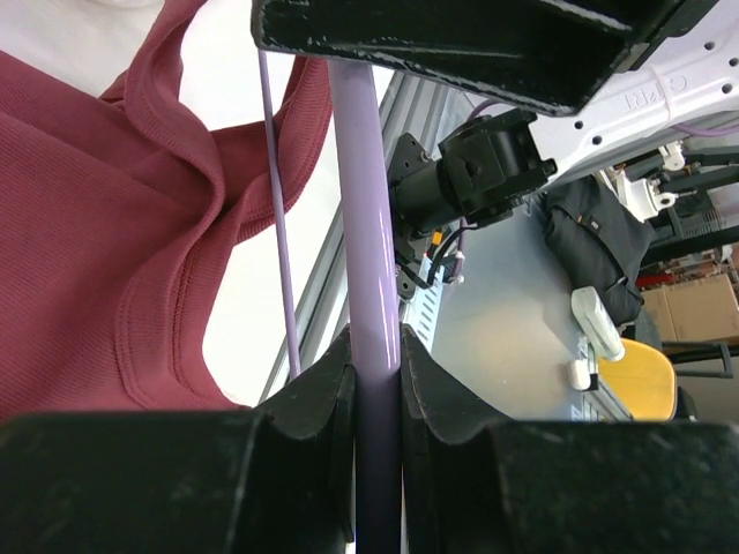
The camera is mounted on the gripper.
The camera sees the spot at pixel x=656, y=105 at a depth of 0.347m.
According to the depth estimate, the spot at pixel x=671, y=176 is 1.232m from the camera.
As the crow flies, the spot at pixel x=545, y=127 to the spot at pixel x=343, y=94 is 0.297m.
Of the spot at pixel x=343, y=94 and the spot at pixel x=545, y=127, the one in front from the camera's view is the spot at pixel x=343, y=94.
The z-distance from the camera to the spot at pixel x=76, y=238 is 0.191m.
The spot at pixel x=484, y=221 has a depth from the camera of 0.399m.
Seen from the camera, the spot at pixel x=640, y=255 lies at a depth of 0.845m.
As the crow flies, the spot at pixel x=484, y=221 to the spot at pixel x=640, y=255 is 0.601m.
